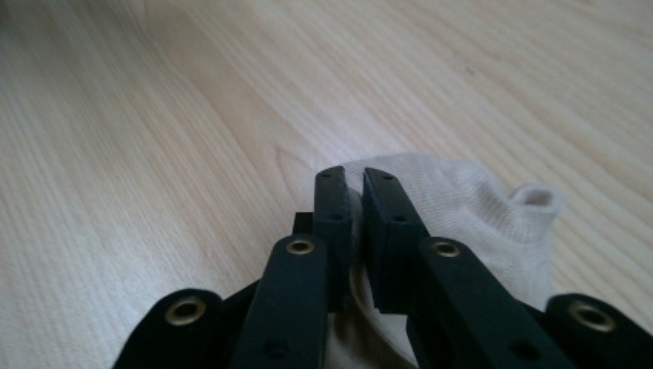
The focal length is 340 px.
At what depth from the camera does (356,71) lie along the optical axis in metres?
0.165

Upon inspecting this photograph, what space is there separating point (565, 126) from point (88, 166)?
0.208 m

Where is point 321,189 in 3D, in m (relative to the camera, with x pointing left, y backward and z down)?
(0.001, -0.088, 0.002)

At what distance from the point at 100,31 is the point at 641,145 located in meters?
0.266

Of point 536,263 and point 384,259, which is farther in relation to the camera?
point 536,263

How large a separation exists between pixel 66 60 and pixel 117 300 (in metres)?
0.120

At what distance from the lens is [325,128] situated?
5.75 inches

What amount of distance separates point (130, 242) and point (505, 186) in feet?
0.476

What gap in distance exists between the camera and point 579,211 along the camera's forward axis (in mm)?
134

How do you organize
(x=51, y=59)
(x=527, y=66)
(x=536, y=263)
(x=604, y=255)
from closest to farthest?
(x=536, y=263)
(x=604, y=255)
(x=51, y=59)
(x=527, y=66)

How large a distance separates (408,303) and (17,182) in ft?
0.476

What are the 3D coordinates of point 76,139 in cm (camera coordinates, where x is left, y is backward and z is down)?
(10.1, -13.5, -1.8)

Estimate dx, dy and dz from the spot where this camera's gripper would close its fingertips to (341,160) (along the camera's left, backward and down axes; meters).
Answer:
(0.003, -0.026, -0.016)

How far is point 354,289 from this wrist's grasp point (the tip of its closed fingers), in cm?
3.0

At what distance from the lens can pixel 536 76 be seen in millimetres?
173

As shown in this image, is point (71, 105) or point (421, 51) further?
point (421, 51)

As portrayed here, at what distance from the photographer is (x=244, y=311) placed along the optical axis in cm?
6.4

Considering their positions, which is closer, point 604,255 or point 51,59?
point 604,255

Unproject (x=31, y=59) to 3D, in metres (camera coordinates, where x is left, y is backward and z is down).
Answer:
(0.136, -0.154, -0.058)

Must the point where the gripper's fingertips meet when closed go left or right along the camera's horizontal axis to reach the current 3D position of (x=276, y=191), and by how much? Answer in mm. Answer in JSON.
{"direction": "left", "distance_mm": 28}

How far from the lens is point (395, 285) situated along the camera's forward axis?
75mm

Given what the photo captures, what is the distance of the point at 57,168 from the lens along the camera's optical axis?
0.128m

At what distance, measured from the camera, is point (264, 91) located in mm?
155

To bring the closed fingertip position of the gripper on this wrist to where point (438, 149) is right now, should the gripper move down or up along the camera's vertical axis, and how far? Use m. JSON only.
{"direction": "up", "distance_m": 0.021}

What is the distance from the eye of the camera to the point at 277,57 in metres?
0.166

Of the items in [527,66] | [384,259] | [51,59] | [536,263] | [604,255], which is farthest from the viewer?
[527,66]

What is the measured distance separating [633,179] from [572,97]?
0.157 ft
